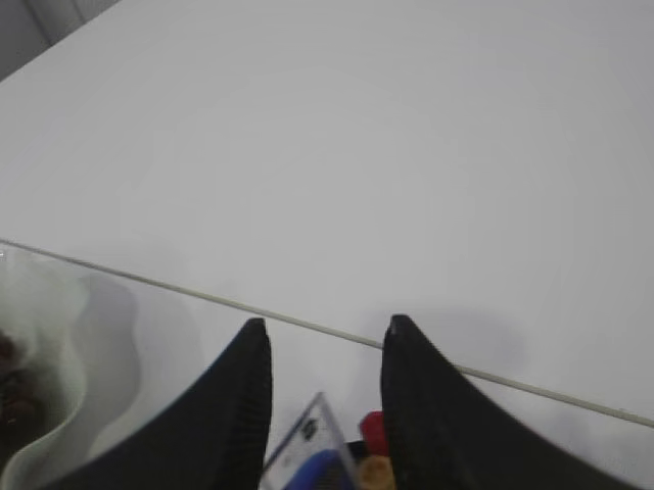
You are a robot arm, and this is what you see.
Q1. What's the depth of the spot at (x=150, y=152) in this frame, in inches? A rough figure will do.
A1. 20 inches

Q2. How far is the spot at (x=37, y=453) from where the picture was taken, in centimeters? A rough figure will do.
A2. 27 centimeters

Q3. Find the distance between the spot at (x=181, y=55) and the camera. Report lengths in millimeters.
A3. 656 millimeters

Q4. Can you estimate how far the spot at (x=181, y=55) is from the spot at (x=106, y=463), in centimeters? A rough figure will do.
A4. 66 centimeters

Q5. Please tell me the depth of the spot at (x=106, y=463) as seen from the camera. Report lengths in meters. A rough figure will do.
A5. 0.06 meters

